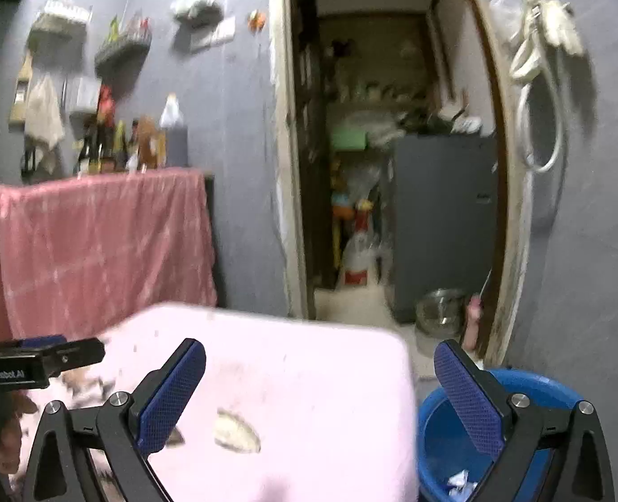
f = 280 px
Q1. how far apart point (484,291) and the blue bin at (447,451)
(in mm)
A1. 884 mm

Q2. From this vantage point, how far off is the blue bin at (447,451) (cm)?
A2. 31.0 cm

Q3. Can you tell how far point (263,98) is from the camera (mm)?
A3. 704 mm

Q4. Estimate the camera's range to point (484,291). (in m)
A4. 1.001 m

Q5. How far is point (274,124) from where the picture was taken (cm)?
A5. 72.2 cm

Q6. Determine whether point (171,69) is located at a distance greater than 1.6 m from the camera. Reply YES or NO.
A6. NO

